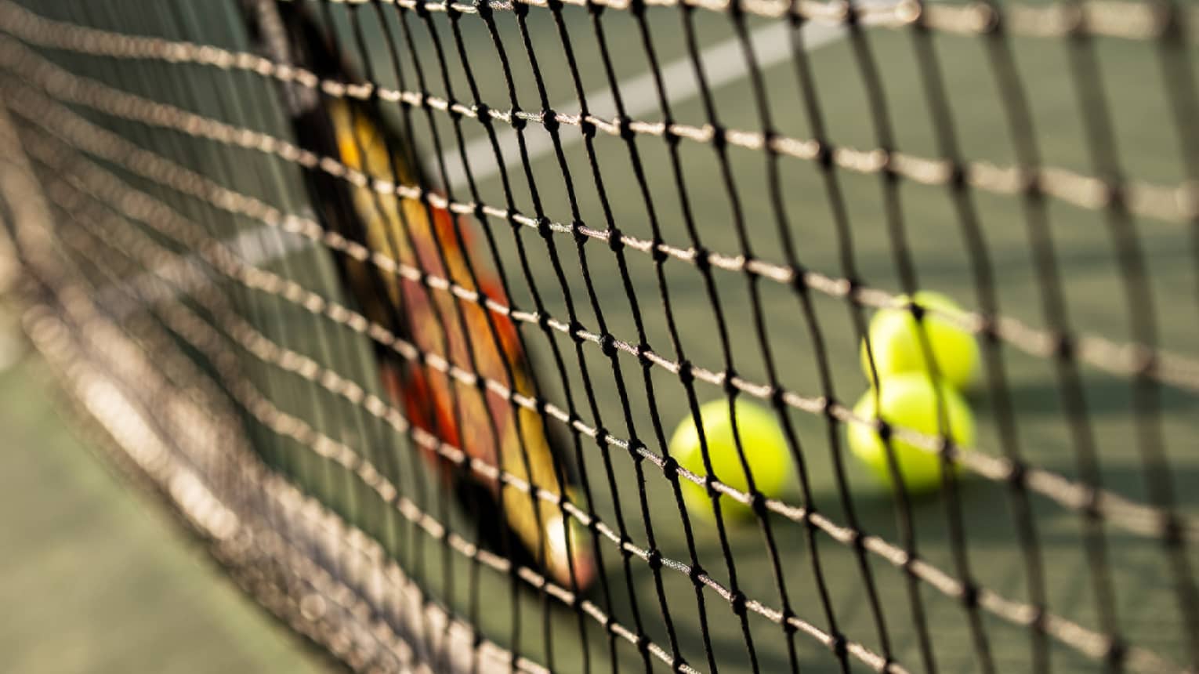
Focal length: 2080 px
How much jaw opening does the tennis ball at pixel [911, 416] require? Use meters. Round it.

0.06

